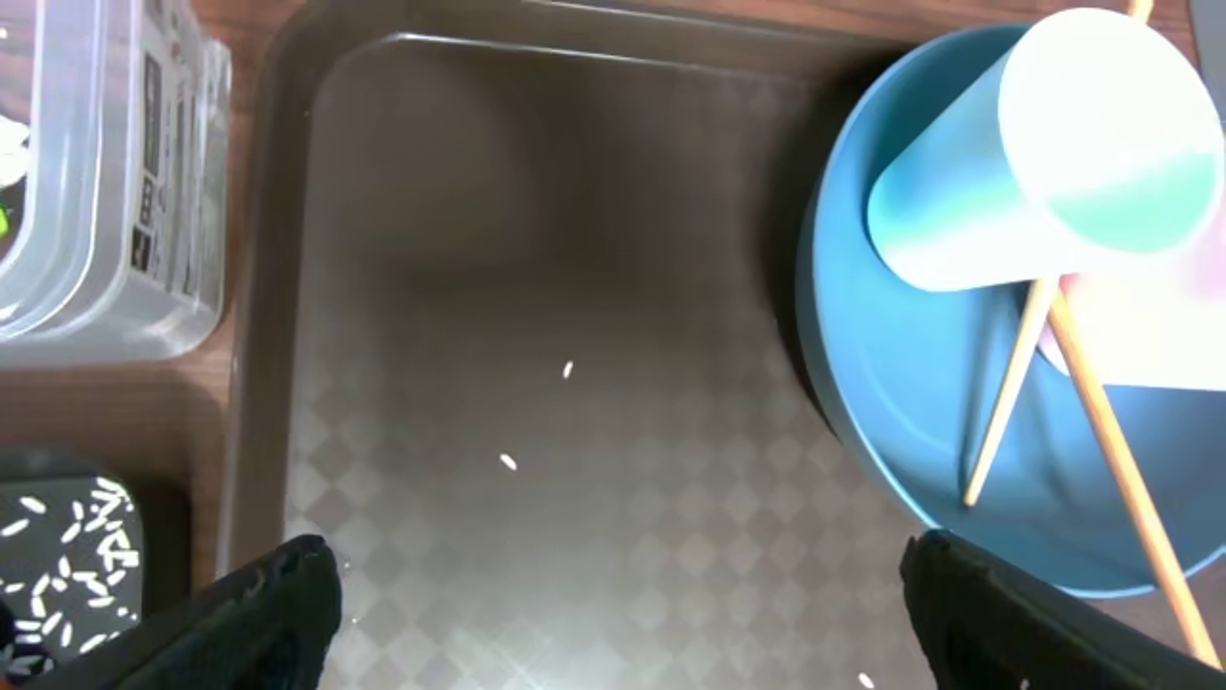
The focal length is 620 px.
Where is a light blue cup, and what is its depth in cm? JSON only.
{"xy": [1058, 179], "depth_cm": 21.3}
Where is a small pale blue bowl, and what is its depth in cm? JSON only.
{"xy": [908, 345], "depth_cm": 24.9}
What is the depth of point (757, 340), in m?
0.238
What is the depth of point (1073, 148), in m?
0.210
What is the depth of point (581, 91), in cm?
23.9
